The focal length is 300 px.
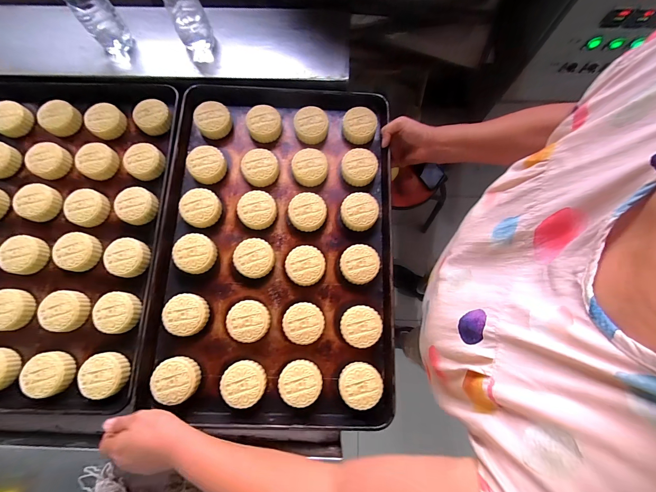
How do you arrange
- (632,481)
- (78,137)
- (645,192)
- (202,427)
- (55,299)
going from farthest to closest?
(78,137)
(55,299)
(202,427)
(645,192)
(632,481)

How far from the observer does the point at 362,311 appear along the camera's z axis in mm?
489

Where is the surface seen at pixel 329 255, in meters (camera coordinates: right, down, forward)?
(0.002, 0.017, 0.537)

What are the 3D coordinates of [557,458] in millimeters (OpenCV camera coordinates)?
(123, 113, 158)

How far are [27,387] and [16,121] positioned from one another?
49.2 centimetres

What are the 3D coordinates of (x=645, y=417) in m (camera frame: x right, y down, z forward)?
(0.151, 0.082, 0.141)

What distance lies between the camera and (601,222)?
0.672 ft

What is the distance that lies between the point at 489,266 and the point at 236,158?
0.47 meters

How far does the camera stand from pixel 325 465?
30.6 cm

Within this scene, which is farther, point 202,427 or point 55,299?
point 55,299

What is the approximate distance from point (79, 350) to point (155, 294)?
17.2 centimetres

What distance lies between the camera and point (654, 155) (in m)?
0.19

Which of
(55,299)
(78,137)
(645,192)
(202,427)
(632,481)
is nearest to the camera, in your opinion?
(632,481)

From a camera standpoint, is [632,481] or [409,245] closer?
[632,481]

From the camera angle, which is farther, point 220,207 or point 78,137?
point 78,137

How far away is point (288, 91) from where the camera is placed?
1.900ft

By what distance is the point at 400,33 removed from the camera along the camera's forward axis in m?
0.78

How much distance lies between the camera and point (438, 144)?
525 millimetres

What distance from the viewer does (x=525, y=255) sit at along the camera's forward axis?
0.27m

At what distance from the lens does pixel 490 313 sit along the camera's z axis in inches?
10.42

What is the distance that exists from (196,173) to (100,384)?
14.53 inches

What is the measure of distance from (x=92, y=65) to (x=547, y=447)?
0.88 metres

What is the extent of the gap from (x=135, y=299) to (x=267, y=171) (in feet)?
1.04
